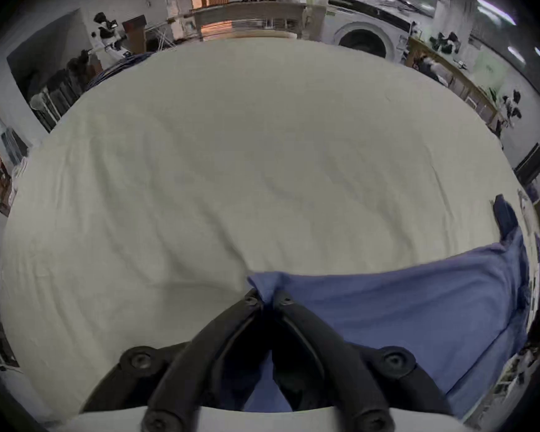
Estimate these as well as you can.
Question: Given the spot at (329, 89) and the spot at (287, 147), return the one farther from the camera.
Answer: spot at (329, 89)

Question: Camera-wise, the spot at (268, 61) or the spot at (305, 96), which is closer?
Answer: spot at (305, 96)

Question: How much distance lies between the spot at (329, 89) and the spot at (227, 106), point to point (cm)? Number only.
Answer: 16.7

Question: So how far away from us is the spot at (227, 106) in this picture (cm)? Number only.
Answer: 19.6

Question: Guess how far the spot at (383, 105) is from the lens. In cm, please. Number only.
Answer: 22.5

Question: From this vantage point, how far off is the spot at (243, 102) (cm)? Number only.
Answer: 20.0

